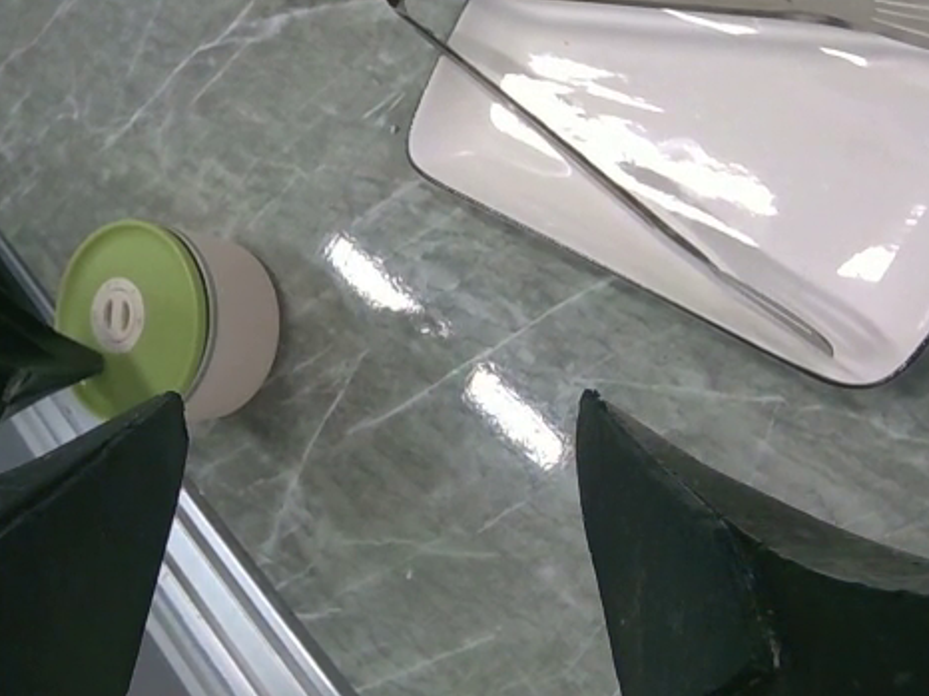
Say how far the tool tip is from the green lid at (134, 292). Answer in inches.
12.9 in

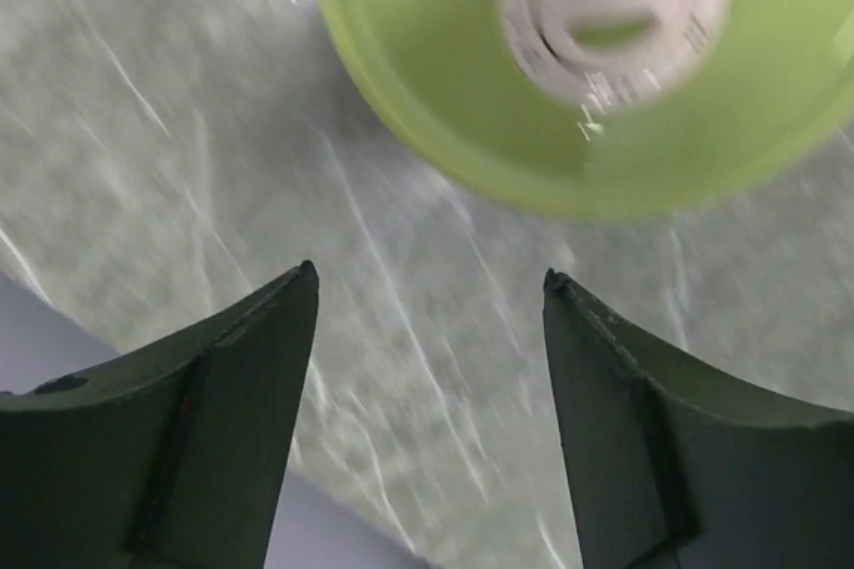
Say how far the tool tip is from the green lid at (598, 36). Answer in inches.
2.8 in

